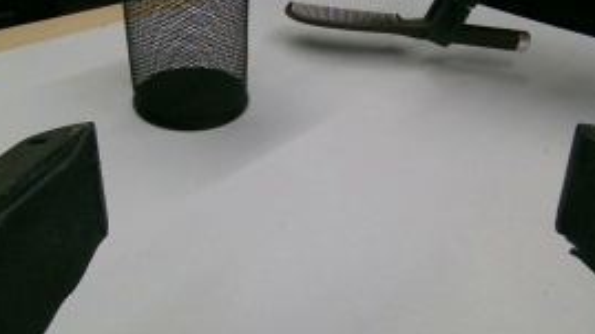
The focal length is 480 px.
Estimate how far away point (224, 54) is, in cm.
30.5
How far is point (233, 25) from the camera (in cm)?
30.0
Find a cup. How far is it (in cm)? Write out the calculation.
Location: (191, 60)
Edge pixels: (127, 38), (246, 38)
Size in pixels = 246 - 127 = 119 px
True size ≈ 7.4 cm
Depth = focal length · true size / size in pixels = 480 · 7.4 / 119 = 29.8 cm
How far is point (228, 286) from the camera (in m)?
0.223
